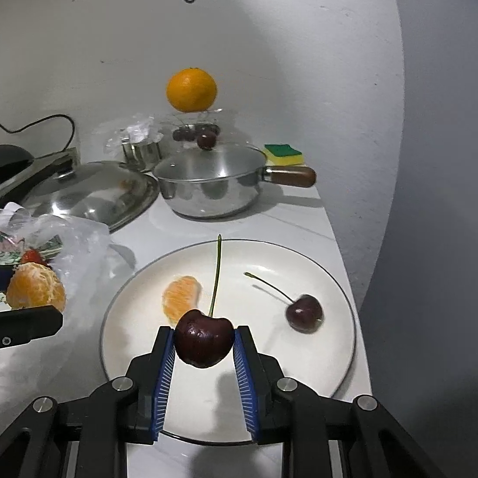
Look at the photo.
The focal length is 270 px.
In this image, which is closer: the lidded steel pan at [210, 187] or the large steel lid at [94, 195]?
lidded steel pan
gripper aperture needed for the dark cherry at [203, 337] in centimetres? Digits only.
2.6
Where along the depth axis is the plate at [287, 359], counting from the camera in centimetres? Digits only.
17.8
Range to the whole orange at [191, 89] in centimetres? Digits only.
39.7
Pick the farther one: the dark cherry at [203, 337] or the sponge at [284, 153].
sponge
